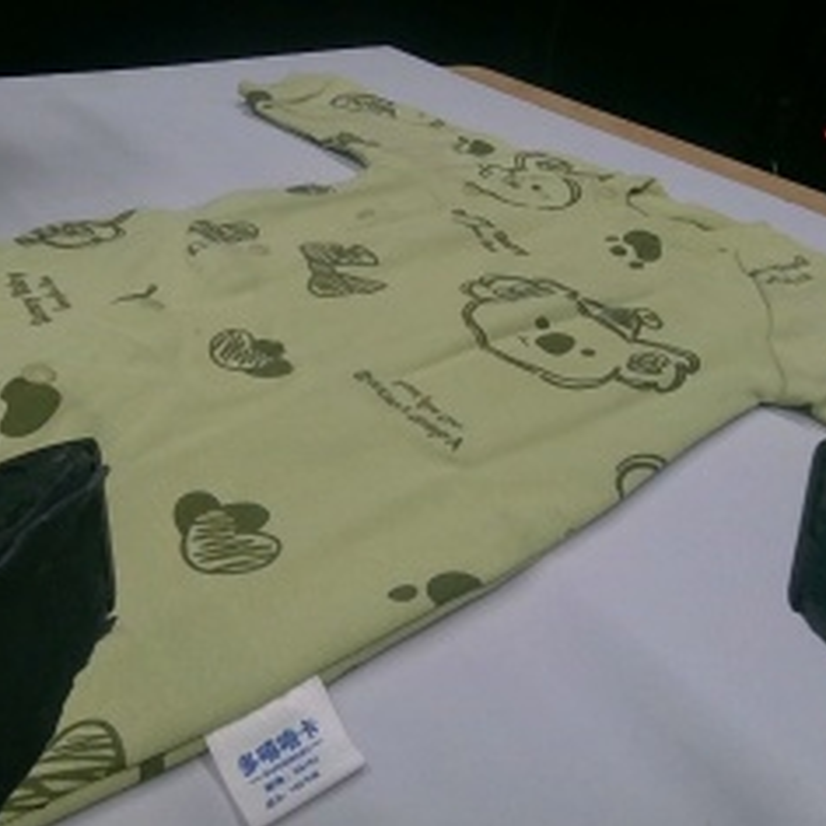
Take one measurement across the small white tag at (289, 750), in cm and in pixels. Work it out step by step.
True size ≈ 2.5 cm
Edge pixels: (226, 788), (341, 721)
Apparent size = √((341 − 226)² + (788 − 721)²) = 133 px
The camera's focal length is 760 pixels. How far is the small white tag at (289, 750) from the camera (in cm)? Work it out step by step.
Distance from the camera = focal length × true size ÷ apparent size = 760 × 2.5 ÷ 133 = 14.3 cm
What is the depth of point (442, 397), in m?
0.25
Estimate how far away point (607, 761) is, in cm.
15.4
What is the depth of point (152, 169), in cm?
40.1
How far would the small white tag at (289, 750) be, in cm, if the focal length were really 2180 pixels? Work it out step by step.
Distance from the camera = focal length × true size ÷ apparent size = 2180 × 2.5 ÷ 133 = 41.0 cm
